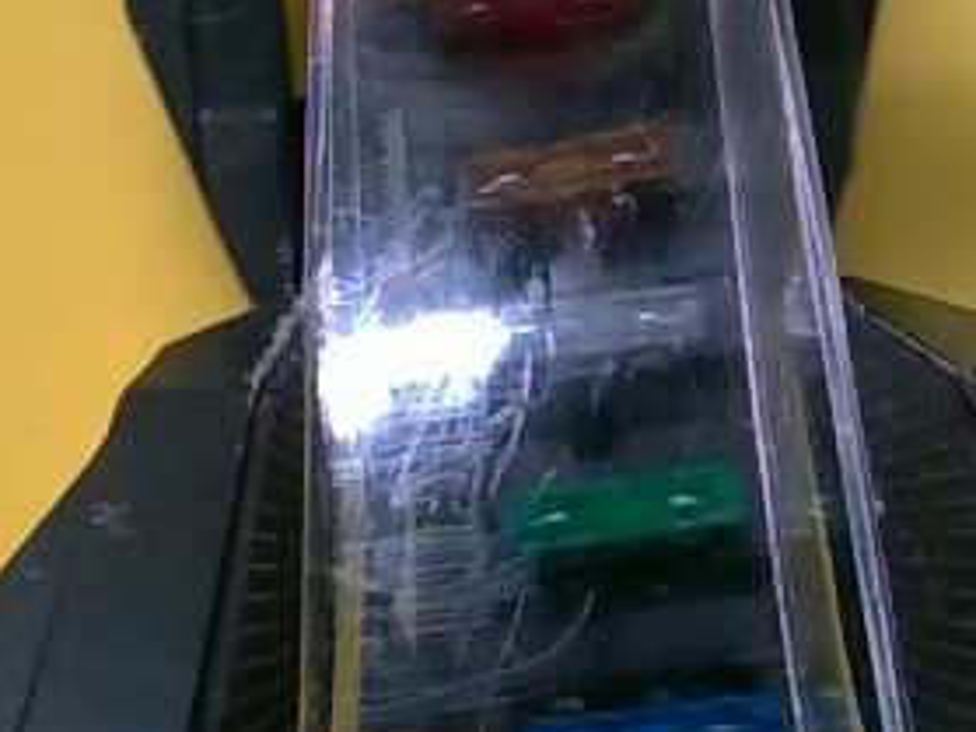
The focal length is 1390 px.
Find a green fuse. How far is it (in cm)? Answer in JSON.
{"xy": [704, 499], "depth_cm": 9.2}
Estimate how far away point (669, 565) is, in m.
0.09
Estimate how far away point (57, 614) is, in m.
0.07
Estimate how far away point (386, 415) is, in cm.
9.5
